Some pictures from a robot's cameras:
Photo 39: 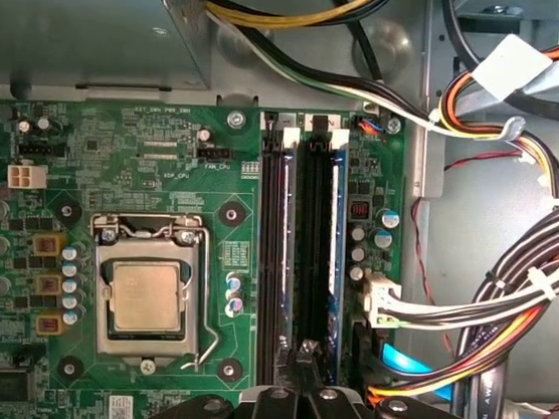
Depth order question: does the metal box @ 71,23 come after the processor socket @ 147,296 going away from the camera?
no
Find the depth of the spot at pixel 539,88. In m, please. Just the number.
0.12
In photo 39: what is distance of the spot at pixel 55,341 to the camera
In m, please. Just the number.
0.18
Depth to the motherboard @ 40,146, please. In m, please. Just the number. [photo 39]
0.18
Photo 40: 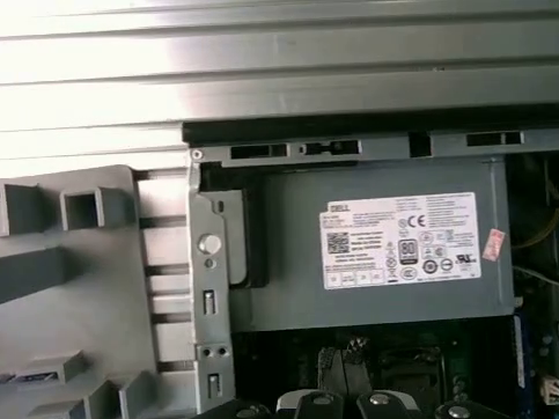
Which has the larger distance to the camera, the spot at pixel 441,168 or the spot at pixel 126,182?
spot at pixel 126,182
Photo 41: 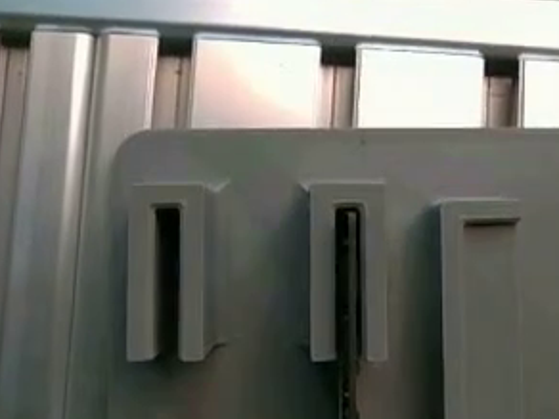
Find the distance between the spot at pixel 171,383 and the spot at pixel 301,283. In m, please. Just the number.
0.04
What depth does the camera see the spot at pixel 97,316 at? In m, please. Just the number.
0.18
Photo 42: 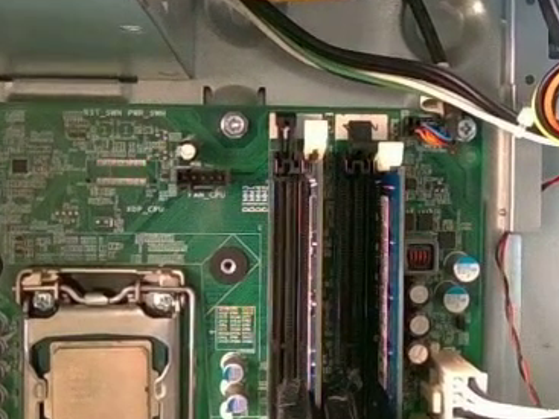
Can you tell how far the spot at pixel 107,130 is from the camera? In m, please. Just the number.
0.18
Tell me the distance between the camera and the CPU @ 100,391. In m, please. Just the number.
0.18
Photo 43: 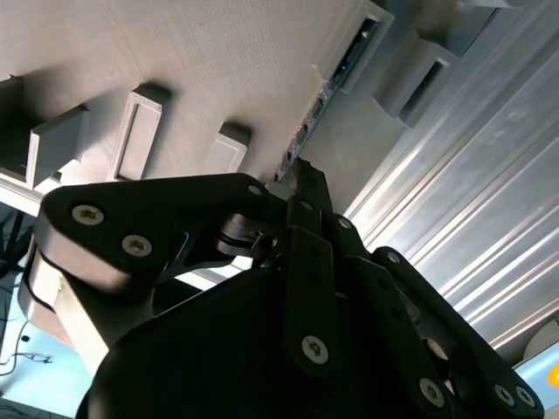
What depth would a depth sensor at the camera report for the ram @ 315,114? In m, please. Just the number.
0.16
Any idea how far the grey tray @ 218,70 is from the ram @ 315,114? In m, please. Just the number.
0.06
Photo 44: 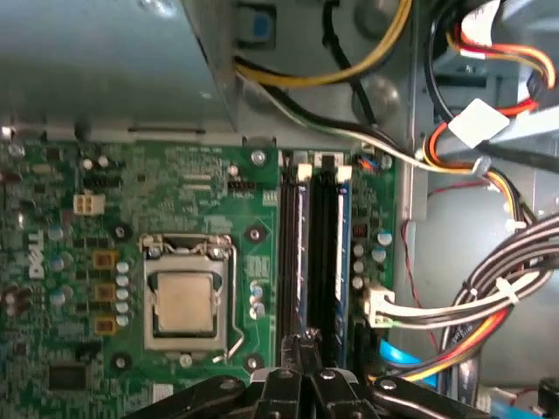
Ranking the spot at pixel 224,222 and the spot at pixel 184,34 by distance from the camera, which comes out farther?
spot at pixel 224,222
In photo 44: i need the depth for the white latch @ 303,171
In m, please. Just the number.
0.18
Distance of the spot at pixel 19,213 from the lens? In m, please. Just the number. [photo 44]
0.19
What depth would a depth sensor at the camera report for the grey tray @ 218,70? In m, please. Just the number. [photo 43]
0.17
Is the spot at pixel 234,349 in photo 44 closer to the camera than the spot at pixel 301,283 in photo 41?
no
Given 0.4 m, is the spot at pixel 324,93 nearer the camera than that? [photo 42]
yes
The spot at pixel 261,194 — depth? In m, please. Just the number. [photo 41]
0.17
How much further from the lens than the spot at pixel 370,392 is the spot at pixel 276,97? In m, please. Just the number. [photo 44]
0.09
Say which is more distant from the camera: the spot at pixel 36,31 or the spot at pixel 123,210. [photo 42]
spot at pixel 123,210
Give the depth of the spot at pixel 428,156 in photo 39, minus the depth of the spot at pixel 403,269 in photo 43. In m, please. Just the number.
0.08
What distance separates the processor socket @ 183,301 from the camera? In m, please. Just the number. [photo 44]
0.19
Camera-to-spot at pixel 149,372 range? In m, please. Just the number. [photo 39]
0.18
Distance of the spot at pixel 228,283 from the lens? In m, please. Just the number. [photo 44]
0.20
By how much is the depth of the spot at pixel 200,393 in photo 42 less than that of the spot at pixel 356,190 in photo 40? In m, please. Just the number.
0.03
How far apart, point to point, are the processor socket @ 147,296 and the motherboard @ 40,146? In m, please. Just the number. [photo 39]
0.08
